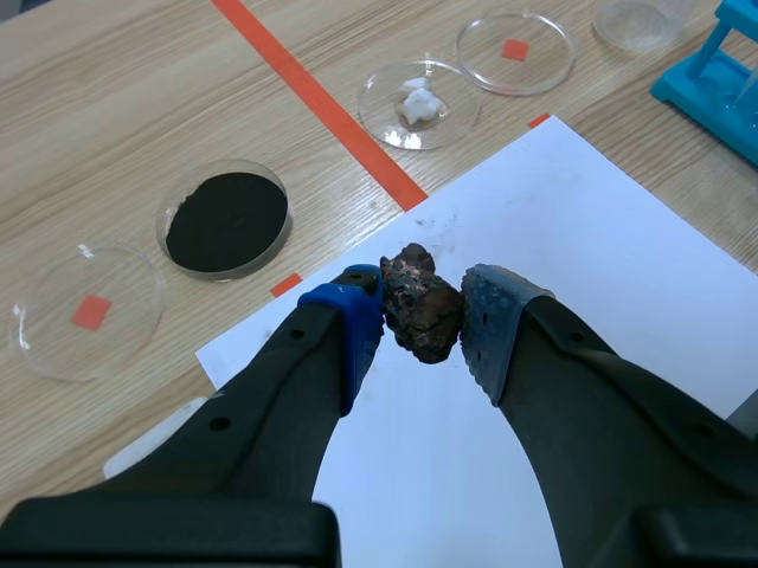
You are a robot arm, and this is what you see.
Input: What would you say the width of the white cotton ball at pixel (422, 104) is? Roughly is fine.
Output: 1 inch
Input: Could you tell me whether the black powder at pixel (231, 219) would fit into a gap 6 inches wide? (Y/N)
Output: Y
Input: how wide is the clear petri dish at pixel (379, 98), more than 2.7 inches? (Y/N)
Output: Y
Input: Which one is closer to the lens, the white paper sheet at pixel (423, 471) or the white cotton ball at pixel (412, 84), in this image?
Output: the white paper sheet
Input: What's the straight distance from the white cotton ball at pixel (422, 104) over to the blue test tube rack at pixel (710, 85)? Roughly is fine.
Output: 8 inches
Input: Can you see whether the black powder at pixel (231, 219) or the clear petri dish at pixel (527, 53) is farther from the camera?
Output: the clear petri dish
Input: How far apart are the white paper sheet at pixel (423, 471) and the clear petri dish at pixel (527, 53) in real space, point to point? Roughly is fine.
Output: 13 inches
